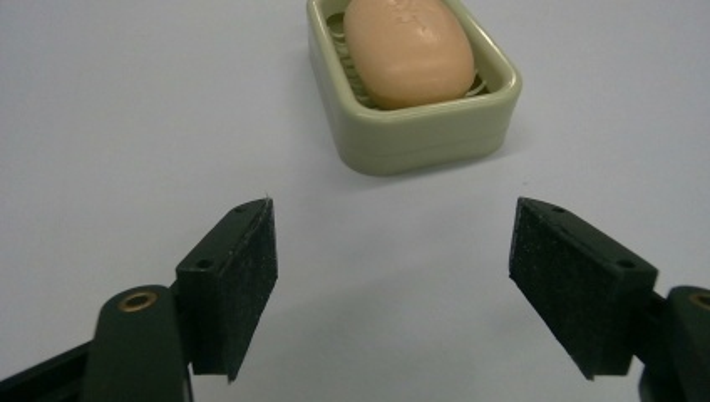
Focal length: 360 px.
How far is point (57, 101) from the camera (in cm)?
20.8
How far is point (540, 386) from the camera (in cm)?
11.9
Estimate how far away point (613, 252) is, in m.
0.070
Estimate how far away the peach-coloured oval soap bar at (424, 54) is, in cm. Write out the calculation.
True size ≈ 5.7 cm
Edges: (350, 54), (473, 54)
Size in the image = 473 − 350 = 123 px
Distance = focal length × true size ÷ size in the image = 360 × 5.7 ÷ 123 = 16.7 cm
